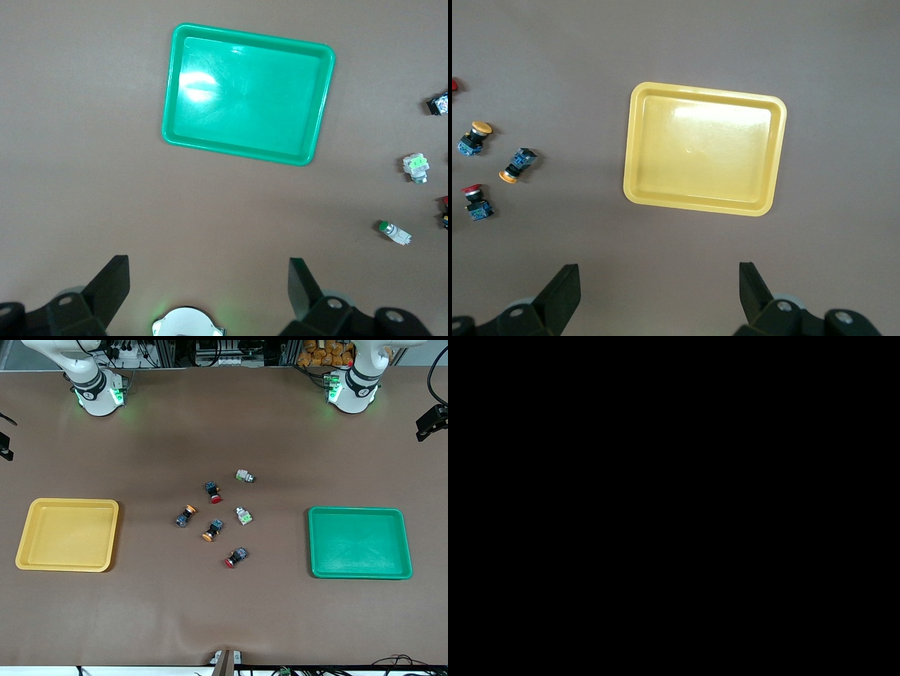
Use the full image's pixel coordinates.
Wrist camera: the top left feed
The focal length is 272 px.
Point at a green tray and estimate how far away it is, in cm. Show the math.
Pixel: (249, 94)
Endpoints: (167, 82), (324, 107)
Size in pixels = √((324 − 167)² + (107 − 82)²) = 159 px
True size ≈ 33.7 cm
Distance = focal length × true size / size in pixels = 272 × 33.7 / 159 = 57.7 cm
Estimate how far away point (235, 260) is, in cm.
67.9
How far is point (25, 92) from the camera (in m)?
0.62
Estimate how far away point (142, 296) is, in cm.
71.7
